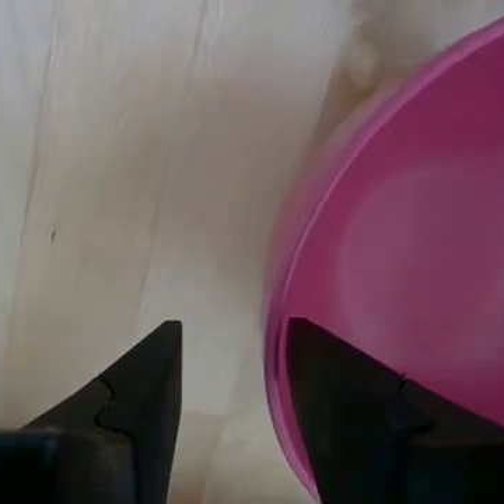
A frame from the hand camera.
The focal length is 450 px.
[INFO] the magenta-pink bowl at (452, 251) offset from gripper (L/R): 8.5 centimeters to the right
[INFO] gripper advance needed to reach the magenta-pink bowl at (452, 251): 5.7 centimeters
